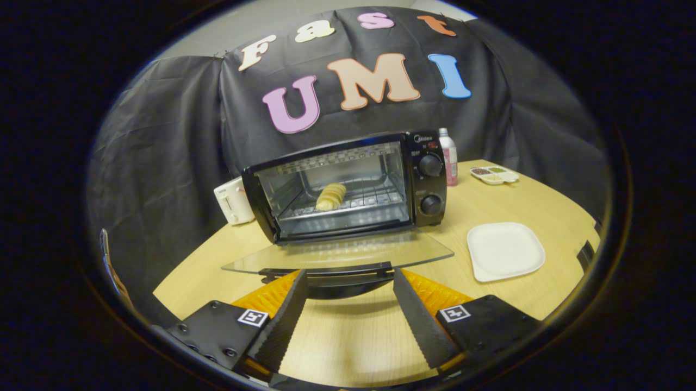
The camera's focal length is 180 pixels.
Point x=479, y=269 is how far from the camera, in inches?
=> 7.6 inches
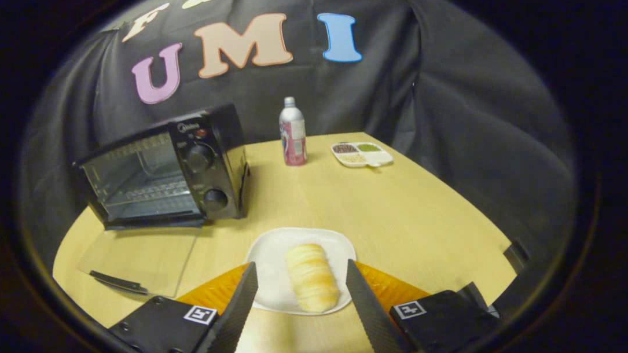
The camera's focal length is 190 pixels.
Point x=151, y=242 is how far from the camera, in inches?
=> 9.2 inches
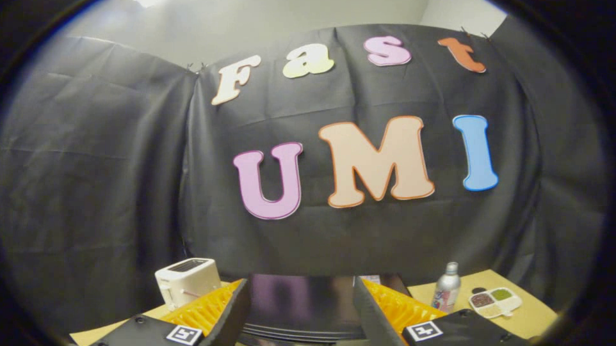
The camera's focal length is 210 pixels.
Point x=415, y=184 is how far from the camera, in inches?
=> 23.5 inches
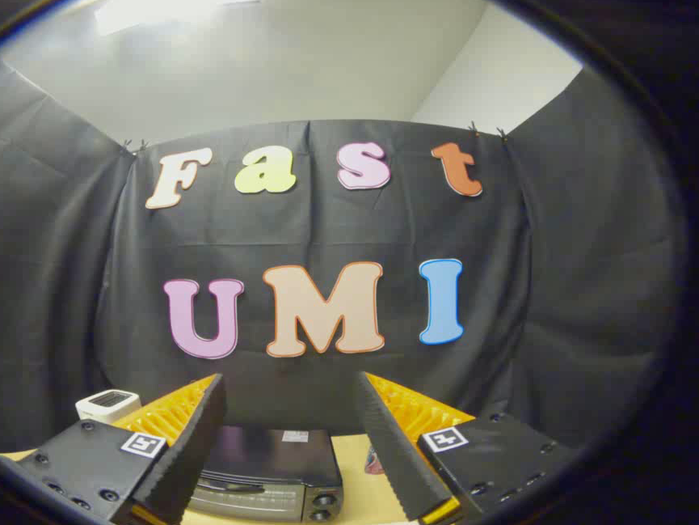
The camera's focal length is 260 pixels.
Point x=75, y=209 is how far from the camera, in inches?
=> 22.1 inches
